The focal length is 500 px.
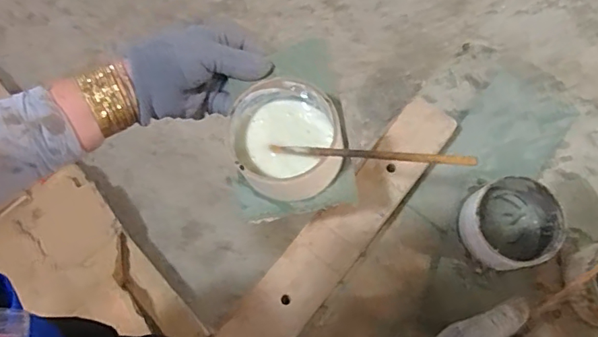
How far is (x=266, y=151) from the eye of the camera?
0.38m

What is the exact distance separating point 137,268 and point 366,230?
0.87 meters

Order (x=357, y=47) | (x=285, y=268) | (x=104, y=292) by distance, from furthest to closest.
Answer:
1. (x=357, y=47)
2. (x=104, y=292)
3. (x=285, y=268)

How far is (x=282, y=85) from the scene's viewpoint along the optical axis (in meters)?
0.38

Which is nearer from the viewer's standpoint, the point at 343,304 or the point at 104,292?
the point at 343,304

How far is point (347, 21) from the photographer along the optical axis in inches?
60.03

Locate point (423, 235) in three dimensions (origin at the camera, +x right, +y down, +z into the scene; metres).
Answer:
(0.125, 0.067, 0.498)

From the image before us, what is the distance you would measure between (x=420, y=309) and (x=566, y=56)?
4.176ft

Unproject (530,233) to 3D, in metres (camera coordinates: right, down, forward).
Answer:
(0.230, 0.065, 0.495)

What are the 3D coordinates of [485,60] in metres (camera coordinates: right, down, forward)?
(0.213, -0.123, 0.566)

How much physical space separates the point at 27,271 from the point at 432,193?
1.07 m

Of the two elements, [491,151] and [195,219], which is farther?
[195,219]

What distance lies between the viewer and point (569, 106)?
544 mm

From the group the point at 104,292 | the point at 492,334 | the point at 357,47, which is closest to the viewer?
the point at 492,334

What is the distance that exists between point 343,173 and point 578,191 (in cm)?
28.1

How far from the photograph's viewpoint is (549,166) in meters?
0.52

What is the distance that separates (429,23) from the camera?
151.4 centimetres

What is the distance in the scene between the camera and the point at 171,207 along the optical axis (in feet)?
4.48

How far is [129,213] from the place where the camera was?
54.13 inches

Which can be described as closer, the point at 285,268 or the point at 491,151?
the point at 285,268

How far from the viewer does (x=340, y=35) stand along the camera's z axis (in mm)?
1507

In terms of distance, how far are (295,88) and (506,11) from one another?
4.553 ft

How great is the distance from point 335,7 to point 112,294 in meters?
1.03
